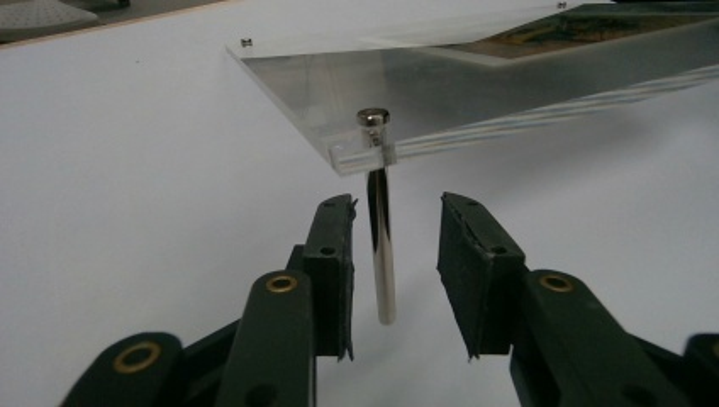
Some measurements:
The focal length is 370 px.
Operator: Which one's further back, the spot at (368, 43) or the spot at (94, 175)?
Robot: The spot at (368, 43)
Operator: Which one's further back, the spot at (29, 105) or the spot at (406, 321)?
Robot: The spot at (29, 105)
Operator: Which one's further back, the spot at (601, 216) or the spot at (29, 243)?
Robot: The spot at (601, 216)
Operator: Let me know the depth of the spot at (24, 138). Report lengths in centimeters.
Robot: Approximately 20.1 cm
Operator: how far is it the spot at (24, 138) to the spot at (94, 175)
Report lengths in centimeters.
Robot: Approximately 5.7 cm
Operator: The spot at (29, 243) from the spot at (29, 105), distance? Report lengths in centimeters.
Robot: Approximately 11.5 cm
